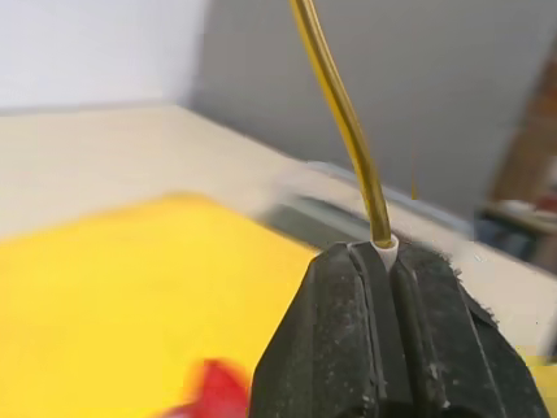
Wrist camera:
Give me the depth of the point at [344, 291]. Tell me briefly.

The range from the camera to the point at [344, 291] is 2.8 inches.

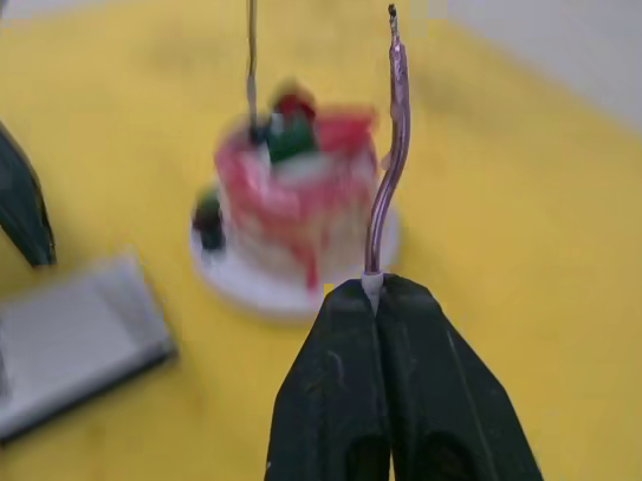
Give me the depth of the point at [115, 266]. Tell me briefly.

The range from the camera to the point at [115, 266] is 10.0 inches.

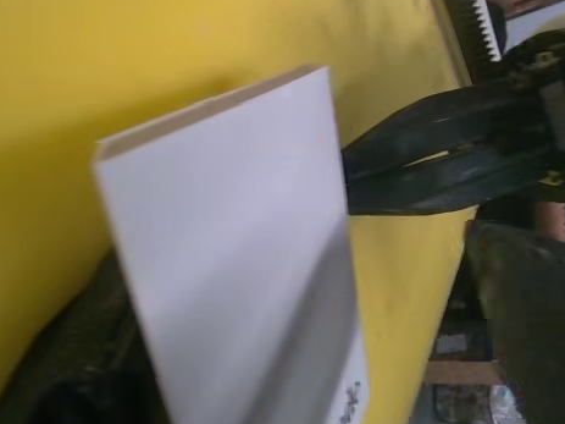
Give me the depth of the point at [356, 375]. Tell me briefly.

The range from the camera to the point at [356, 375] is 4.4 inches.

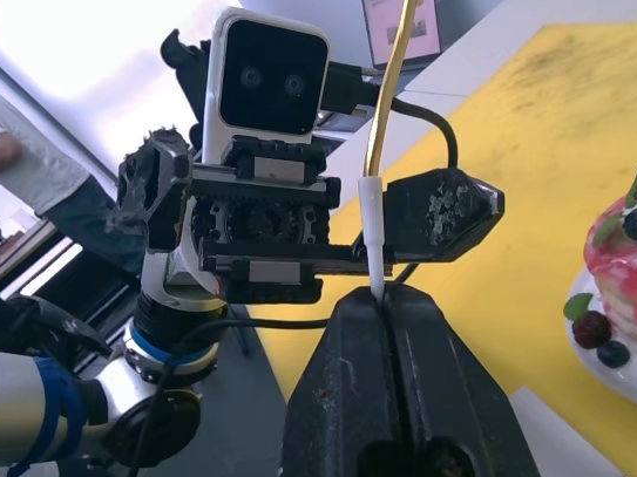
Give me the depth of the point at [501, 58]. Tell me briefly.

The range from the camera to the point at [501, 58] is 25.0 inches.

